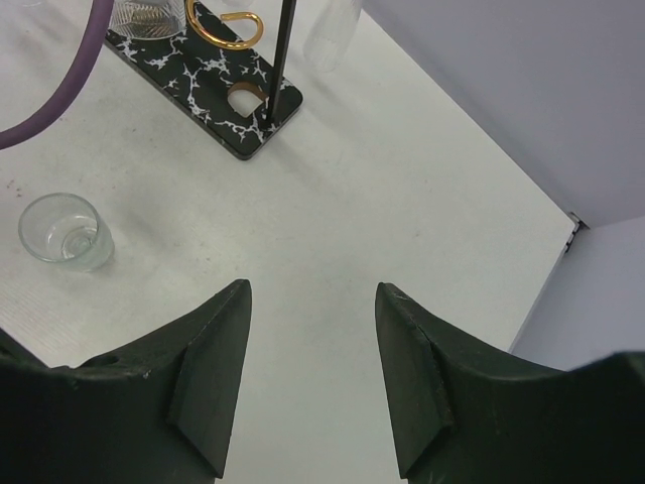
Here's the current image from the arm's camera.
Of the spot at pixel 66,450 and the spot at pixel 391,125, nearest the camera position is the spot at pixel 66,450.
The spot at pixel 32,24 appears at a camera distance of 502 mm.
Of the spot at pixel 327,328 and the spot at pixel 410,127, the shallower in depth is the spot at pixel 327,328.
